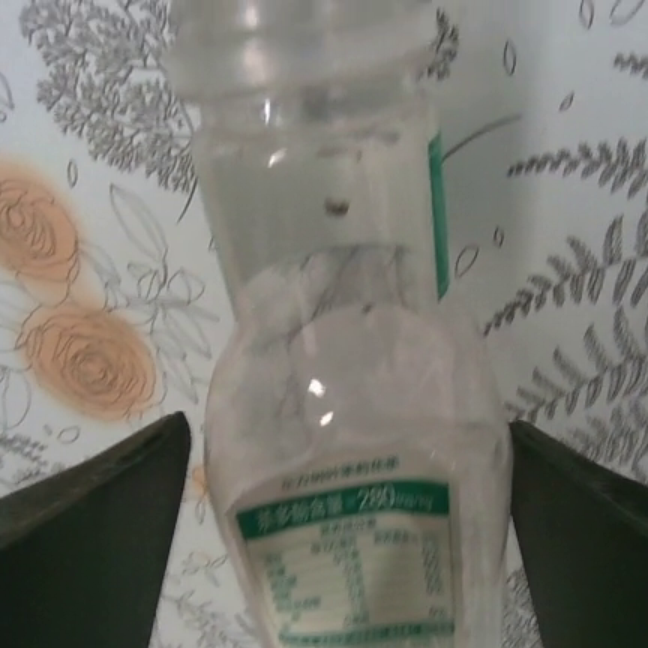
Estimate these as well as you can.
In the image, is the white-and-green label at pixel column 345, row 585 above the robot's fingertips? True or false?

False.

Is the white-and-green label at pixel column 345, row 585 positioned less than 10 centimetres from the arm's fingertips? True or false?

True.

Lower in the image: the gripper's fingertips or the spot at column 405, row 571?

The spot at column 405, row 571.

